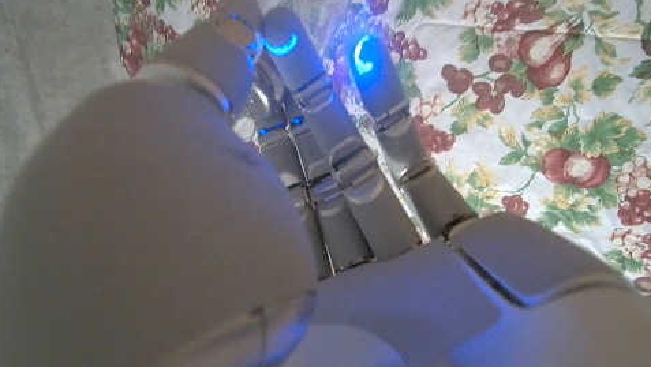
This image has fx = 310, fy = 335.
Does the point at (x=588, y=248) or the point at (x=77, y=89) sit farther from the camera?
The point at (x=77, y=89)
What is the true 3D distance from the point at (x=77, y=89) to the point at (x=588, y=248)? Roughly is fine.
Around 46 inches
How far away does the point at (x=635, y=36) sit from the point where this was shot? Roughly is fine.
Around 16 inches
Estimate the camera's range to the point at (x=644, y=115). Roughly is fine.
Around 17 inches
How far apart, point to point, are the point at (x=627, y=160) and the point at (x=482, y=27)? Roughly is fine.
Around 12 inches
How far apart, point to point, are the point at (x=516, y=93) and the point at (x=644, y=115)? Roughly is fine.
Around 7 inches
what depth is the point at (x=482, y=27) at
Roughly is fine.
Around 19 inches
